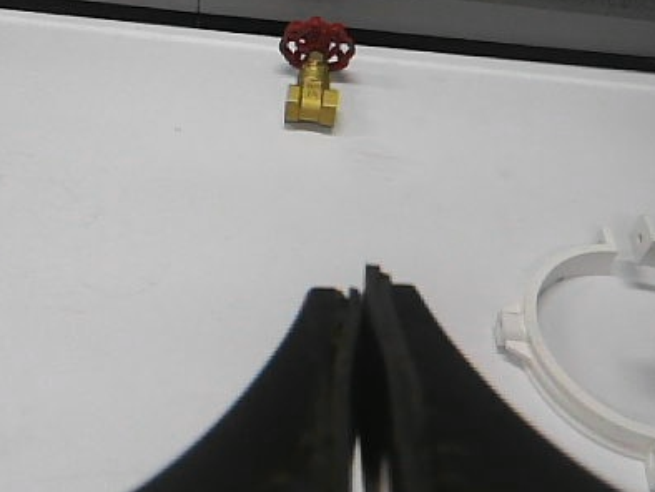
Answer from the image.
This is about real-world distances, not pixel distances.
The direct distance between the spot at (133, 195) and the spot at (158, 78) works out to 113mm.
From the lens, the spot at (50, 487) is about 359mm away.
Looking through the camera, the spot at (133, 195) is about 476mm away.
Comparing the spot at (32, 346) and the spot at (303, 60), the smaller distance from the camera belongs to the spot at (32, 346).
The spot at (158, 78) has a depth from the camera of 551mm.
